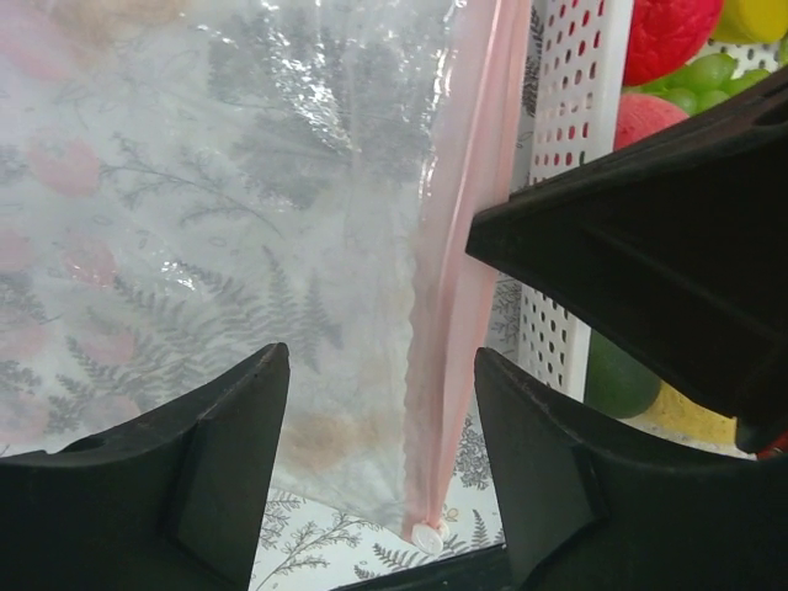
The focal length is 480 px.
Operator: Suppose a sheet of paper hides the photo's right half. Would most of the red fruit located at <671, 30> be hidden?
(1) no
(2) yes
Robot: (2) yes
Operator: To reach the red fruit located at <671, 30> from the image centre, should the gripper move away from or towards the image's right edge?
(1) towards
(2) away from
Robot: (1) towards
